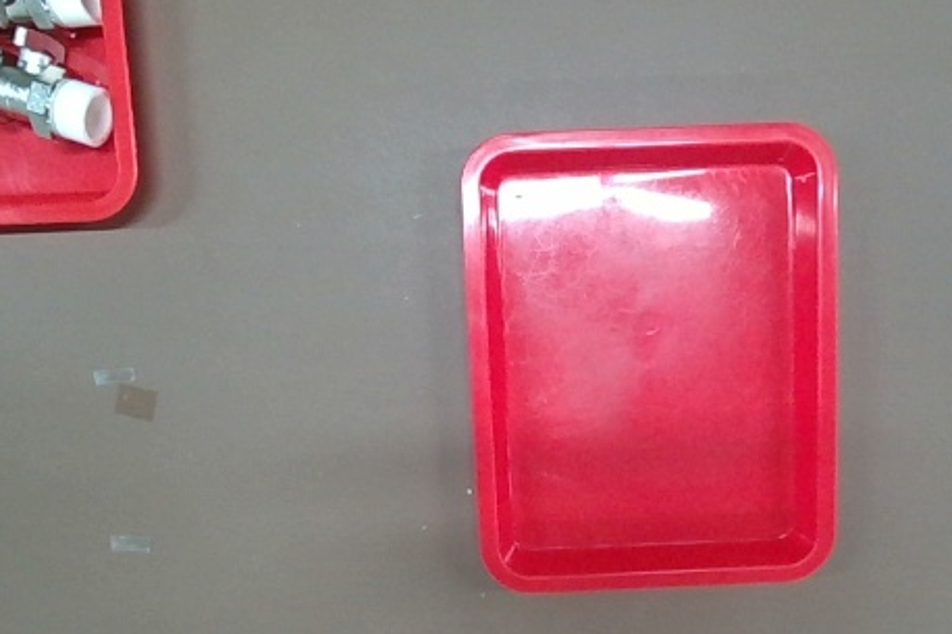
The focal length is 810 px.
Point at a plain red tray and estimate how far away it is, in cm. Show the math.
Pixel: (651, 265)
Opposite edges: (646, 129), (666, 584)
Apparent span = √((666 − 646)² + (584 − 129)²) = 455 px
Actual span ≈ 33.0 cm
Depth = focal length × actual span / apparent span = 810 × 33.0 / 455 = 58.7 cm
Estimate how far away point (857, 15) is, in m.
0.577
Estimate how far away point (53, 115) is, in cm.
53.9
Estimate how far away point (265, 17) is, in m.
0.575
